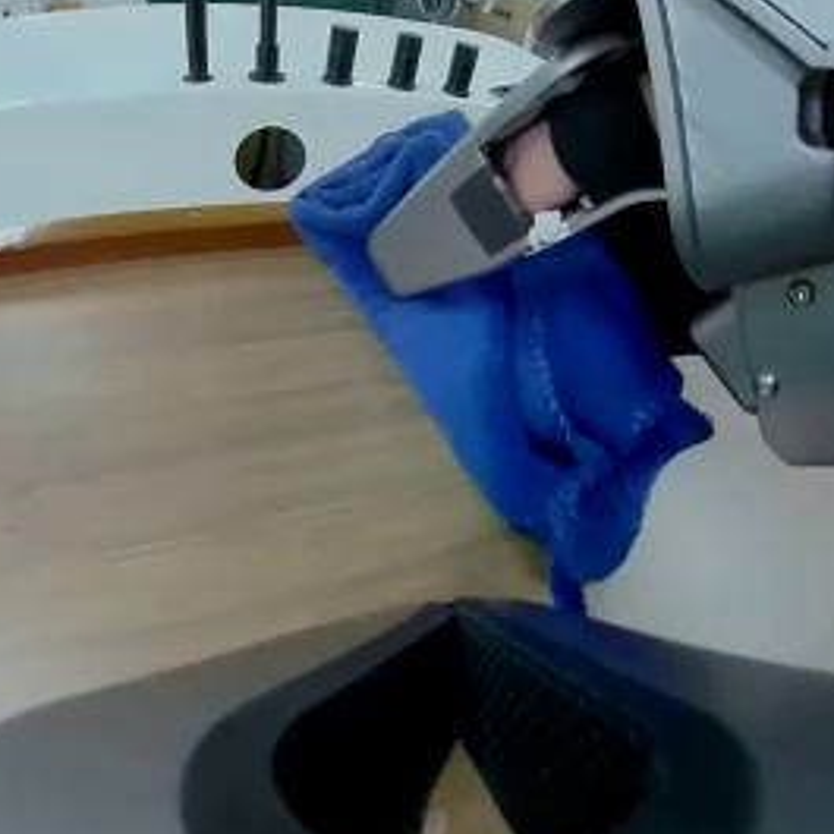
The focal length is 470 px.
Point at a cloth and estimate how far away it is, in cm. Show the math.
Position in the image: (530, 347)
Endpoints: (426, 410), (624, 272)
Apparent size = √((624 - 426)² + (410 - 272)²) = 241 px
Physical size ≈ 7.6 cm
Distance = focal length × physical size / apparent size = 470 × 7.6 / 241 = 14.8 cm
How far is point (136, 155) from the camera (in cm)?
56.9
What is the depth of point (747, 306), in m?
0.104
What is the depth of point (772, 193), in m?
0.075
